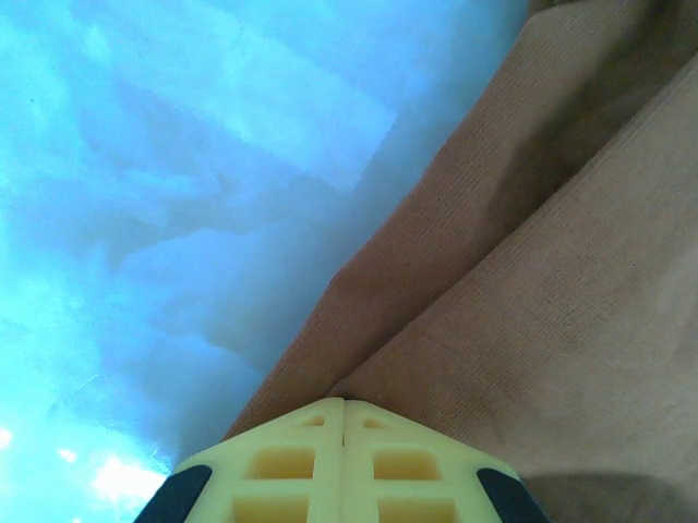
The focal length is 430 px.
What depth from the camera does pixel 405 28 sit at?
10.3cm

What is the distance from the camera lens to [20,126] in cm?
8.7

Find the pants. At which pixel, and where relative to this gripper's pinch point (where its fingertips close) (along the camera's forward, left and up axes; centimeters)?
[545,272], offset (0.7, -4.7, 3.2)

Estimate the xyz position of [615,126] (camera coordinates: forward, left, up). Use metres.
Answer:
(0.100, -0.065, 0.033)

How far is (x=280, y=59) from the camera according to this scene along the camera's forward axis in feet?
0.318

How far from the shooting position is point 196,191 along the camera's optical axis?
0.317 feet

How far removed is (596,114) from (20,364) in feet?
0.473

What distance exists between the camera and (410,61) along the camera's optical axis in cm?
10.4

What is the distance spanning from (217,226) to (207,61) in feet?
0.119

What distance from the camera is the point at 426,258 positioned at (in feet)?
0.320

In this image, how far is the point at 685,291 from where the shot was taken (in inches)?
4.38

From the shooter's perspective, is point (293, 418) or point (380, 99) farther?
point (380, 99)

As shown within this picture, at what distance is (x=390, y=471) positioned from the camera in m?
0.074

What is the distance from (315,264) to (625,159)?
0.076 meters

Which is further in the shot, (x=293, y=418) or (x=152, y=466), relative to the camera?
(x=152, y=466)

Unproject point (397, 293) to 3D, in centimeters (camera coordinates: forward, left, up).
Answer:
(9.8, -1.3, -0.6)

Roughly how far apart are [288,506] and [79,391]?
63mm
